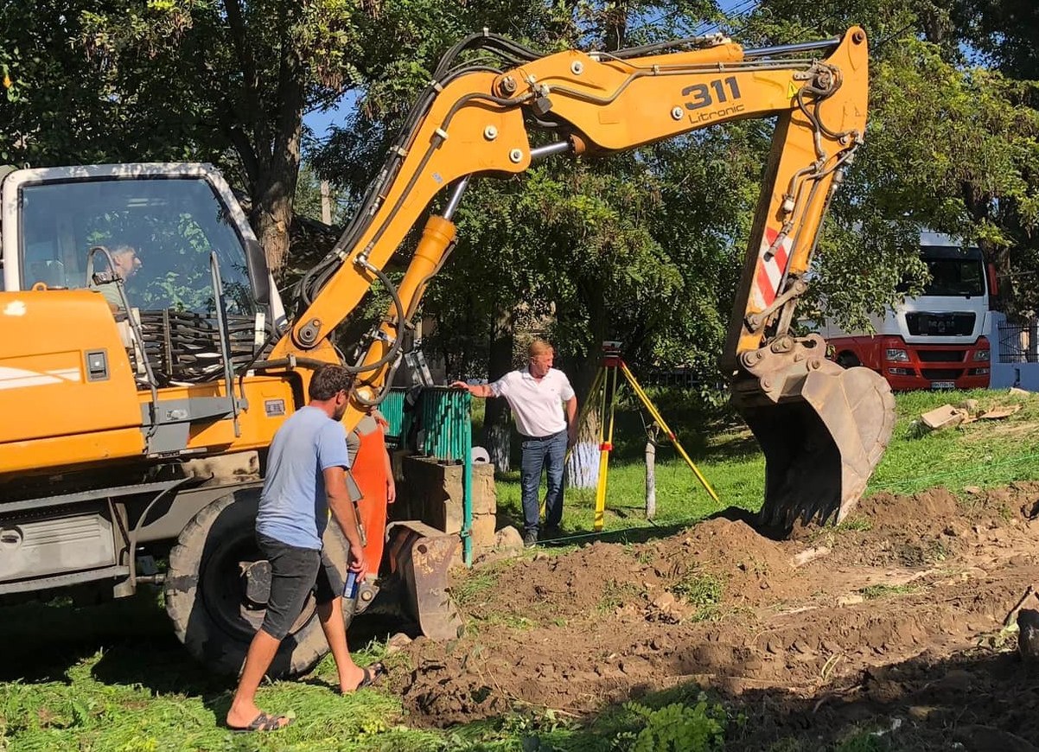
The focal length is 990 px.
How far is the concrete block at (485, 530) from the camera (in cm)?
891.4
